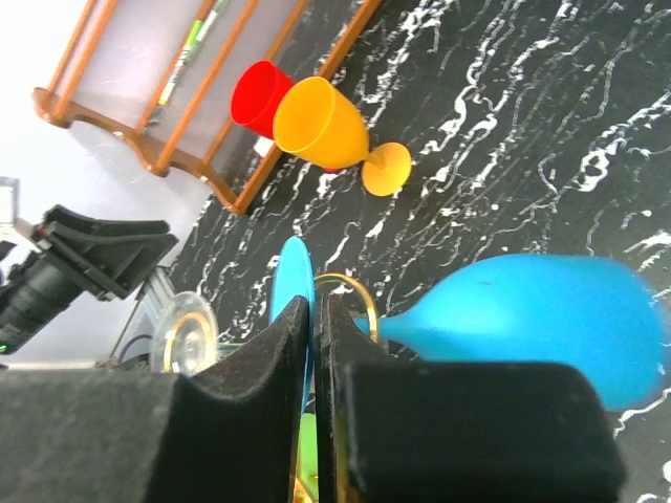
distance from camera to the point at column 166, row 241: 18 in
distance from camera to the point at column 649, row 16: 15 in
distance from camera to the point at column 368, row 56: 24 in
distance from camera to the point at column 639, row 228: 14 in
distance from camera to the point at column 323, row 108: 18 in
